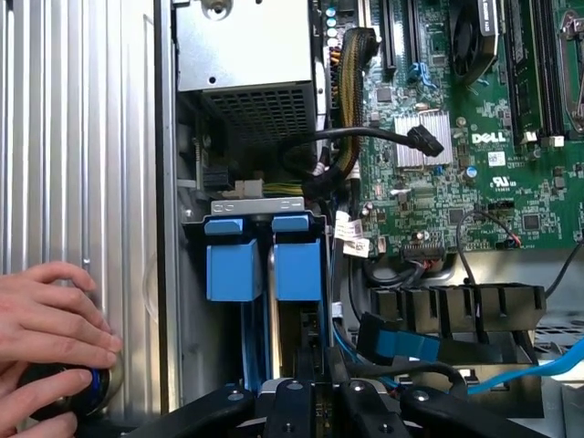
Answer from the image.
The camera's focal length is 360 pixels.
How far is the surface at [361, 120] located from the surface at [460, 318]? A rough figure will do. 14 centimetres
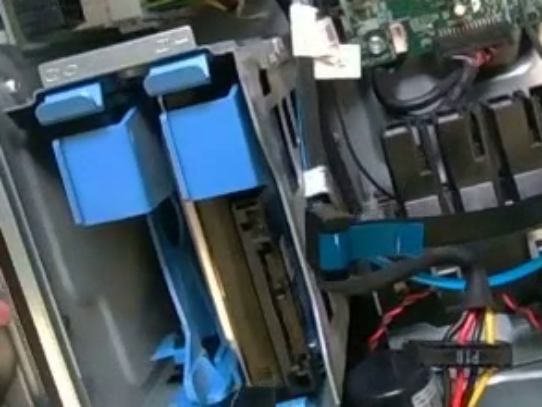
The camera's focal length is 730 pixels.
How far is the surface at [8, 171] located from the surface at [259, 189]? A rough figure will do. 7 centimetres
